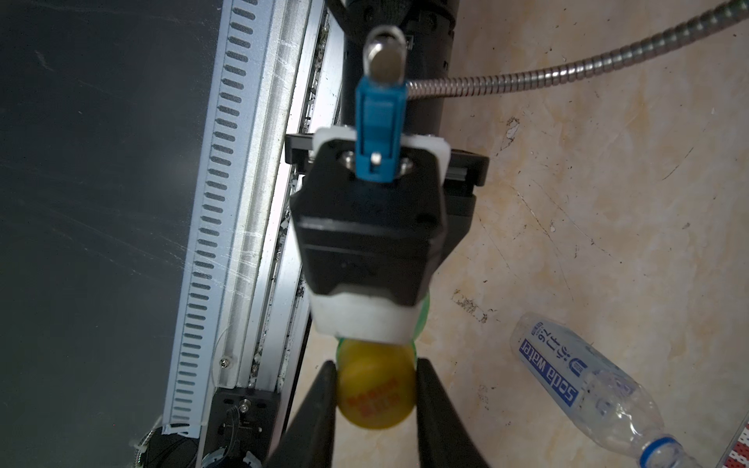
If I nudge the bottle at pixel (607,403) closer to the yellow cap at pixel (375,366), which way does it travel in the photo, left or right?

left

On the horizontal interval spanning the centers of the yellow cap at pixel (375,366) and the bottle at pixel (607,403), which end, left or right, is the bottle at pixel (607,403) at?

right

